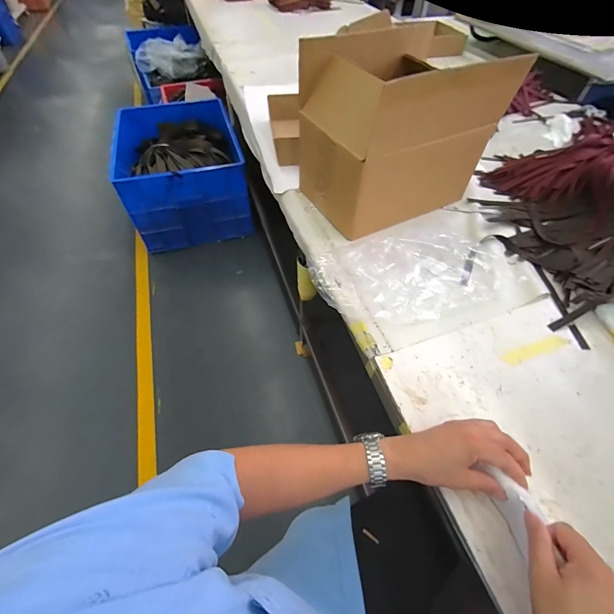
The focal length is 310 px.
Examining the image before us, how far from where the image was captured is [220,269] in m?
1.731

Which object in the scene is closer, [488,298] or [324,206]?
[488,298]

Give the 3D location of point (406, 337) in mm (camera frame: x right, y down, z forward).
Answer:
(181, 55, 567)

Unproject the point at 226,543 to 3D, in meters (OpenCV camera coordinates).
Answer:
(-0.085, 0.252, 0.330)

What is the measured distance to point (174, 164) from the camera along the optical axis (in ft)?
5.847

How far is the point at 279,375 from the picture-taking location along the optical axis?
4.459 feet

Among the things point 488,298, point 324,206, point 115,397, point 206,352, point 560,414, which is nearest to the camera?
point 560,414

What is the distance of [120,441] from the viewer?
1.628m

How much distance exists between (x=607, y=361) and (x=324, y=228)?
59.8cm

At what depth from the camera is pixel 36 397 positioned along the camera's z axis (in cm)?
152.0

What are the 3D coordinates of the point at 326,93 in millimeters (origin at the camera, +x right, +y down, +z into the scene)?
(39, -417, 607)

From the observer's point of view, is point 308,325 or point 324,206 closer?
point 324,206

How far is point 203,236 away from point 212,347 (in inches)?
27.04

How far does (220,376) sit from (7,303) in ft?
4.259

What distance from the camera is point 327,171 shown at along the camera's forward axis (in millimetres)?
682

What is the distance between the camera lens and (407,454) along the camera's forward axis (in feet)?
1.309

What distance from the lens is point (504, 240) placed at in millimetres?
721

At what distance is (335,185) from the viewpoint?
0.674 meters

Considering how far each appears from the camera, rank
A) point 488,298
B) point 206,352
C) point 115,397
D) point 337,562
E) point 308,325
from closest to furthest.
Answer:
point 337,562 → point 488,298 → point 308,325 → point 206,352 → point 115,397

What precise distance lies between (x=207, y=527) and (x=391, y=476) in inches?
9.08

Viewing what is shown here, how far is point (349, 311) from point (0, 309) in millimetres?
2005

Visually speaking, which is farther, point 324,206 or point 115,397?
point 115,397

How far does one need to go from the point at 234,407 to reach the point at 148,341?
508mm
